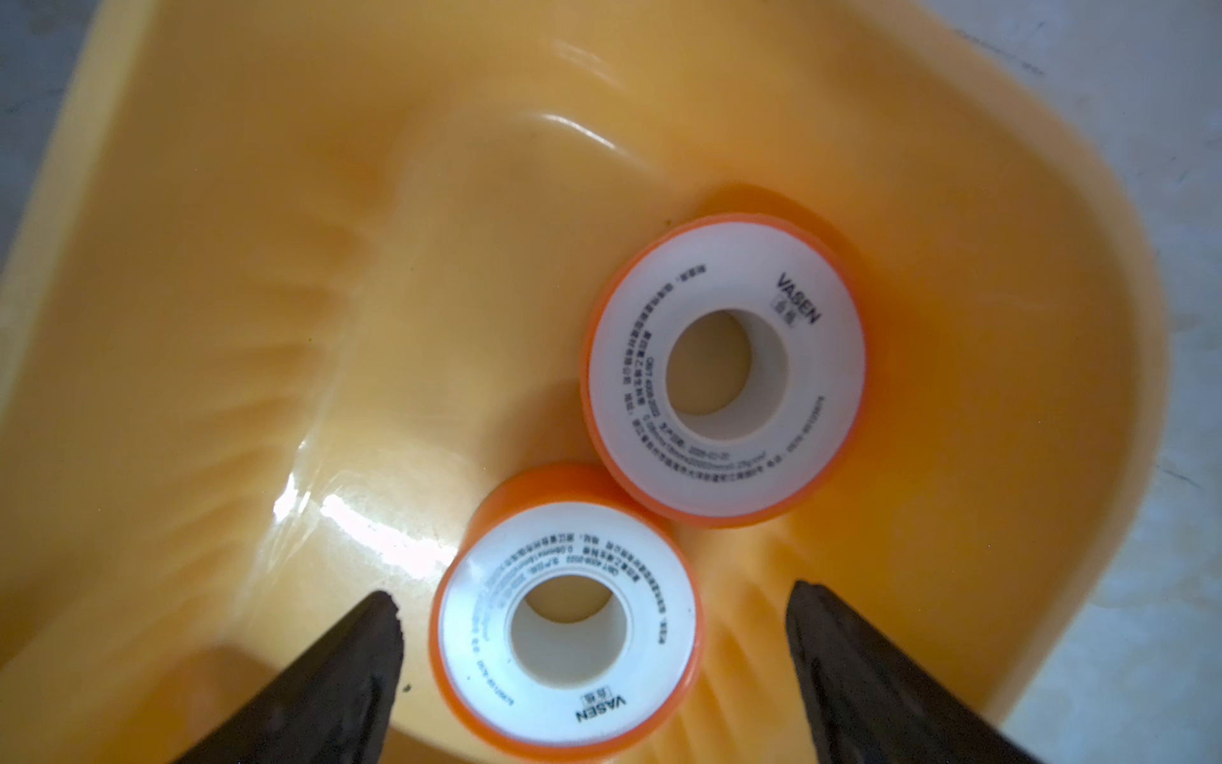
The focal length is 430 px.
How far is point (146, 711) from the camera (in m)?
0.121
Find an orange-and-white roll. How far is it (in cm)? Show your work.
Location: (562, 691)
Opposite edges: (461, 718), (659, 529)
Span in the image = sqrt((659 - 461)**2 + (718 - 529)**2) = 274 px
Physical span ~ 7.2 cm
Distance from the camera = focal length * physical span / span in the image = 430 * 7.2 / 274 = 11.3 cm
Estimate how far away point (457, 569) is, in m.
0.112
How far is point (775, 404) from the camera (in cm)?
11.2
